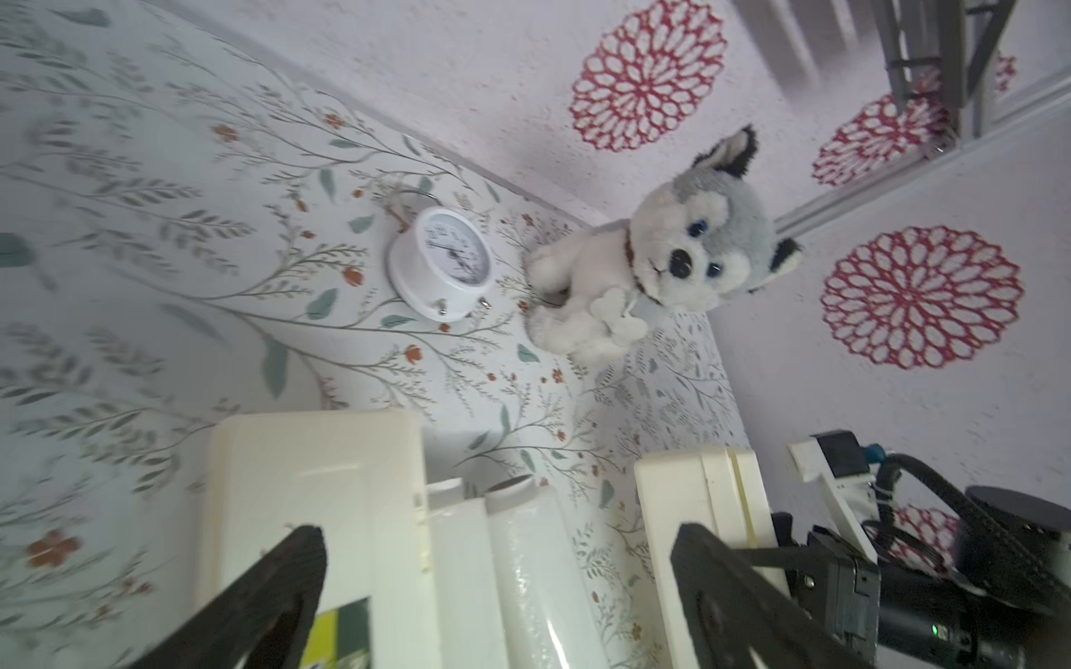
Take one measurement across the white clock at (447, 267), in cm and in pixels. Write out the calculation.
Physical span: about 9.3 cm
Endpoints: (411, 306), (480, 233)
Apparent span = sqrt((480 - 411)^2 + (306 - 233)^2) = 100 px
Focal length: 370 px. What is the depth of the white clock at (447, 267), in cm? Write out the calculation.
Distance from the camera = focal length * physical span / apparent span = 370 * 9.3 / 100 = 34.4 cm
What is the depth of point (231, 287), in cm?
24.2
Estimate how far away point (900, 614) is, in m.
0.250
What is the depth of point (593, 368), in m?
0.465
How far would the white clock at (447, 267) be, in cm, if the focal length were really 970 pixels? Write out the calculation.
Distance from the camera = focal length * physical span / apparent span = 970 * 9.3 / 100 = 90.2 cm
